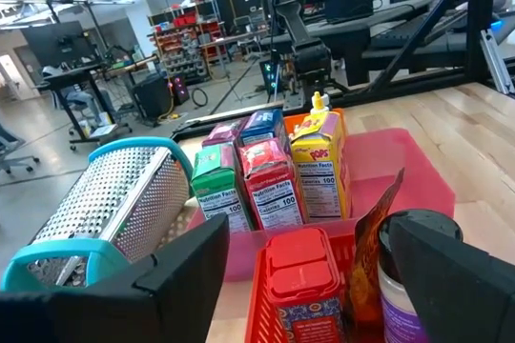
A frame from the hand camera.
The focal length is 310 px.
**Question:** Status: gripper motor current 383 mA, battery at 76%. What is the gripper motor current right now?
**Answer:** 383 mA

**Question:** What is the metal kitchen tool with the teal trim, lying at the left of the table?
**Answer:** Grater

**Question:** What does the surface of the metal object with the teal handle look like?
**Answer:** It is shiny metal covered in rows of small raised holes.

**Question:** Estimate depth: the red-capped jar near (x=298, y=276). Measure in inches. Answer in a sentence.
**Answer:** I'd say 7.7 in.

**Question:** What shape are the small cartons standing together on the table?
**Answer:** Rectangular boxes

